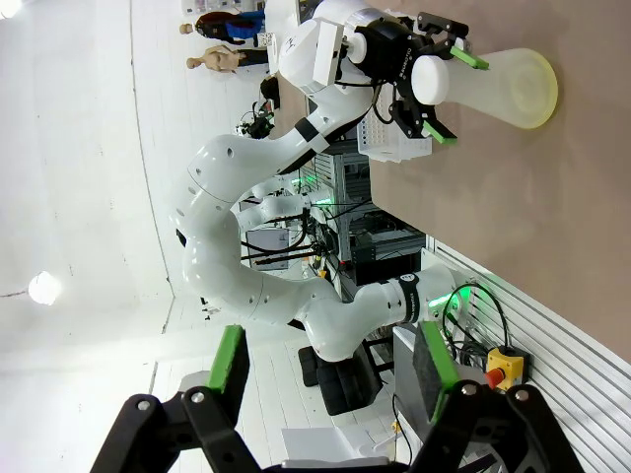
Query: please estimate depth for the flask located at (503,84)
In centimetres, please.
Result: 31.8 centimetres
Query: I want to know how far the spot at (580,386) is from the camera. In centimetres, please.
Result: 47.7 centimetres
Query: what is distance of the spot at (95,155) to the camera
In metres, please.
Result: 3.803 metres
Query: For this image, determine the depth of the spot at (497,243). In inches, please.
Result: 19.8 inches
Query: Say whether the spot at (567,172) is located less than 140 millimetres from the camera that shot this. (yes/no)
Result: no
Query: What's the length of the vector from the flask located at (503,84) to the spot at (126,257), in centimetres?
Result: 477.9 centimetres
